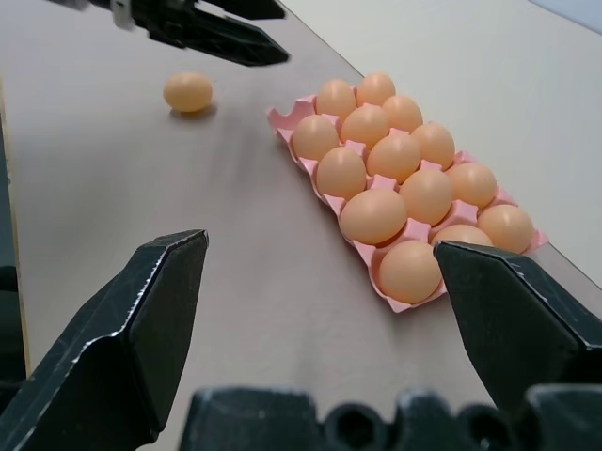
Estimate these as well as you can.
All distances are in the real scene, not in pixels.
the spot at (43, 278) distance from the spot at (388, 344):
24.8cm.
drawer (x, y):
No drawer visible.
